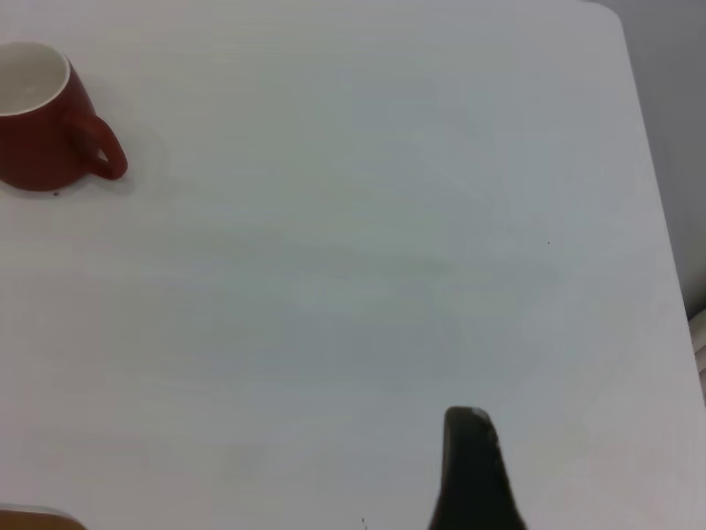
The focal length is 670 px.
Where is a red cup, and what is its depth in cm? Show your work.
Pixel: (40, 116)
Edge pixels: (63, 54), (63, 187)
Size in pixels = 187 - 54 = 133 px
Actual size ≈ 10.4 cm
Distance = focal length × actual size / size in pixels = 670 × 10.4 / 133 = 52.4 cm
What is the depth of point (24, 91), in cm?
52.9
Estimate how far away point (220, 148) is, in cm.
58.9
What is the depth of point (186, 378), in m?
0.481
